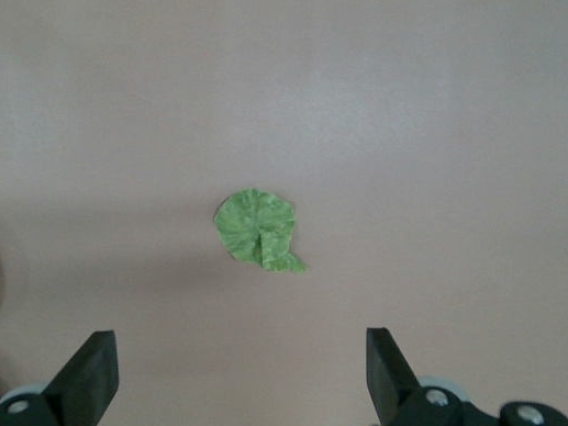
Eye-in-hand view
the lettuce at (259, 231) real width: 106 millimetres
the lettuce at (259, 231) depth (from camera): 604 millimetres
